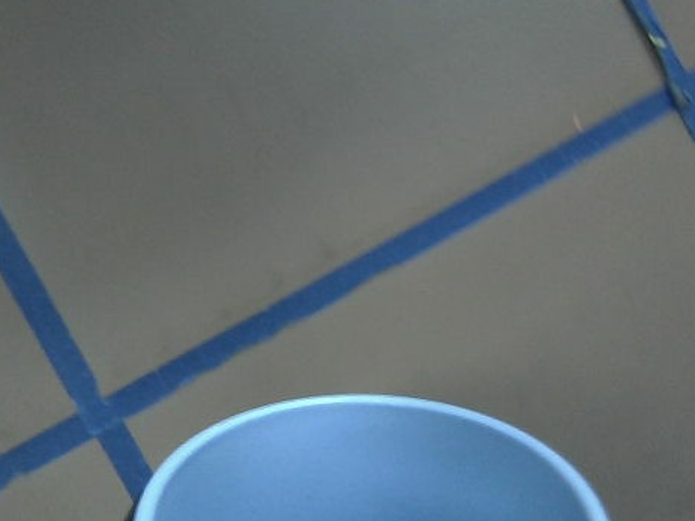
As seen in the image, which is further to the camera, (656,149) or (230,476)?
(656,149)

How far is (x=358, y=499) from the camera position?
0.171 metres

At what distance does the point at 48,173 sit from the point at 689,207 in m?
0.233

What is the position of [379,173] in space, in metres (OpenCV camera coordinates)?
(0.011, -0.031, 0.248)

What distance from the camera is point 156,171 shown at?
9.13 inches

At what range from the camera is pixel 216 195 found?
23.6cm

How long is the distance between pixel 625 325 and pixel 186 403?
0.162m

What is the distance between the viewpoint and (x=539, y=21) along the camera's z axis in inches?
10.27

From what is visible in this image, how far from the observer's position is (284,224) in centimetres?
24.1

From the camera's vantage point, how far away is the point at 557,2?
0.262 m

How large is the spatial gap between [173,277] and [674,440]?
0.639 feet

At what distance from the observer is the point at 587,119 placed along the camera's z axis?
0.264 m

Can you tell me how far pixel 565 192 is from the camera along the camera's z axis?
0.262m

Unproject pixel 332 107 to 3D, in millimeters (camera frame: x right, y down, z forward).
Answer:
(-5, -54, 245)

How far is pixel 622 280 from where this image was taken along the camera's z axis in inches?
10.47

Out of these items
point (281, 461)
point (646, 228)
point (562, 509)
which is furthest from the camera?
point (646, 228)

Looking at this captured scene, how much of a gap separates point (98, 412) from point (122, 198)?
0.235ft

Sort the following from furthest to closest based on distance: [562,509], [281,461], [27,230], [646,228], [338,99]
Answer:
[646,228], [338,99], [27,230], [281,461], [562,509]

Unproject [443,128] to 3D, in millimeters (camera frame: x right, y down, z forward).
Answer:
(34, -47, 253)

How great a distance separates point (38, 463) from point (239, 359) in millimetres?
74

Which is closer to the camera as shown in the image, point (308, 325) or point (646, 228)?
point (308, 325)

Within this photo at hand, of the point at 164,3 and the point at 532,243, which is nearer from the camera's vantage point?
the point at 164,3
